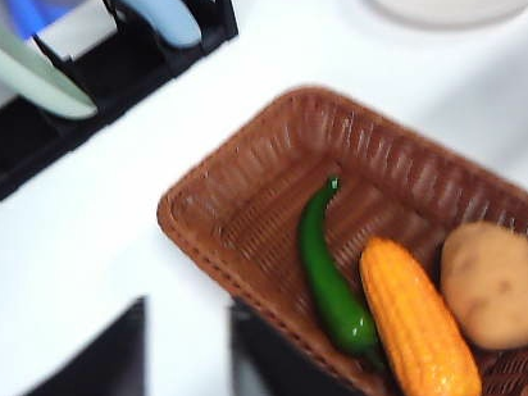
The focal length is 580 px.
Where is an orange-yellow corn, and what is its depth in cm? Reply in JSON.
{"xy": [419, 326], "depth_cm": 37.1}
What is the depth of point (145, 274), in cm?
51.7
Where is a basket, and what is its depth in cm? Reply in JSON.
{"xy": [282, 162], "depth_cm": 52.9}
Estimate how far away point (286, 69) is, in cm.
62.3
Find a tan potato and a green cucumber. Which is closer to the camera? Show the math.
Tan potato: at (496, 282), depth: about 36.1 cm
Green cucumber: at (328, 277), depth: about 42.5 cm
Comparison: 36.1 < 42.5
Closer to the camera: tan potato
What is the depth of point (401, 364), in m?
0.368
